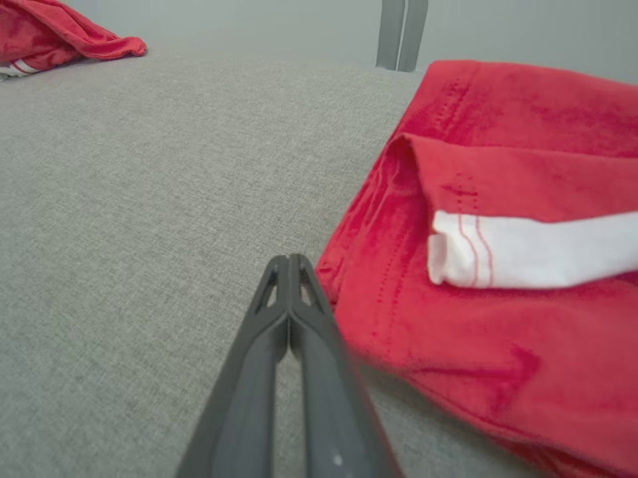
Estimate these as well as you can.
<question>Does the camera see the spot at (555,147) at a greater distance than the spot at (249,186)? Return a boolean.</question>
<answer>false</answer>
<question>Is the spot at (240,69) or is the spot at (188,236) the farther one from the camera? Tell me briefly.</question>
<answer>The more distant is the spot at (240,69).</answer>
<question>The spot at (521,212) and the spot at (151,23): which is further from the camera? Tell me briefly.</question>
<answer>The spot at (151,23) is deeper.</answer>
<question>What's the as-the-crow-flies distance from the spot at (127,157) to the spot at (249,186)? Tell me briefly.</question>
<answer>10.0 centimetres</answer>
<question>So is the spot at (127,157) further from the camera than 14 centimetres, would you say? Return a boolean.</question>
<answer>true</answer>
